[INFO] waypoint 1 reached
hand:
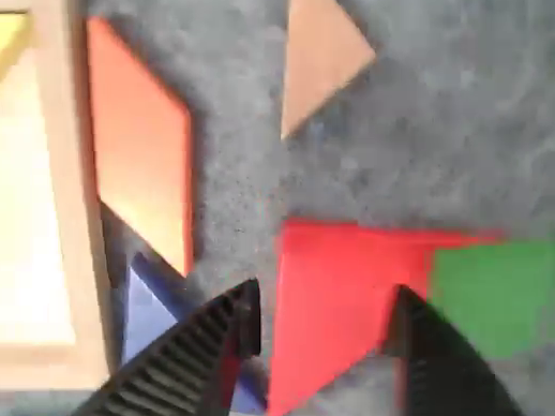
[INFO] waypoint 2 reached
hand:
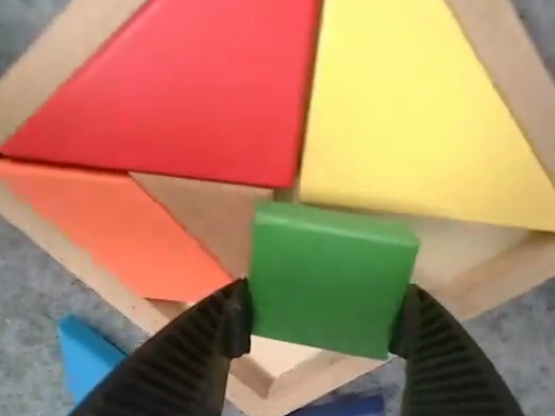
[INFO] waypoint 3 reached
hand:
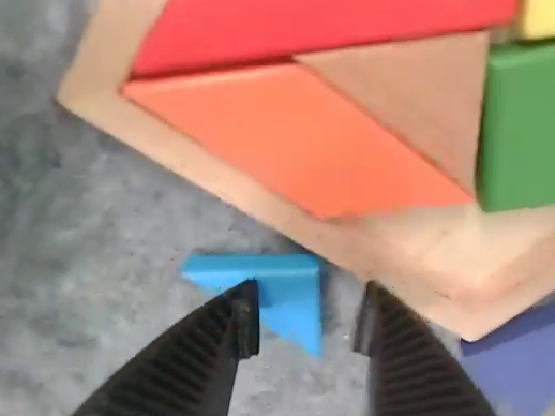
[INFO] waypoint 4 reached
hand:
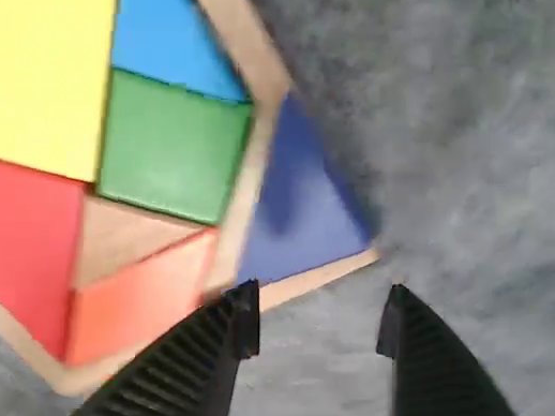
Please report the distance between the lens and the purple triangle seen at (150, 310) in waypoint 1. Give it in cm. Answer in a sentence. The purple triangle seen at (150, 310) in waypoint 1 sits 14.9cm from the camera.
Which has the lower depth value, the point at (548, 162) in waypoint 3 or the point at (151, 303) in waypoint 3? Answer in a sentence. Of the point at (151, 303) in waypoint 3 and the point at (548, 162) in waypoint 3, the one nearer the lens is the point at (548, 162) in waypoint 3.
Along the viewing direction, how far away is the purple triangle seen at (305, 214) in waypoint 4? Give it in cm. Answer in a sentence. The scene depth at the purple triangle seen at (305, 214) in waypoint 4 is 14.5cm.
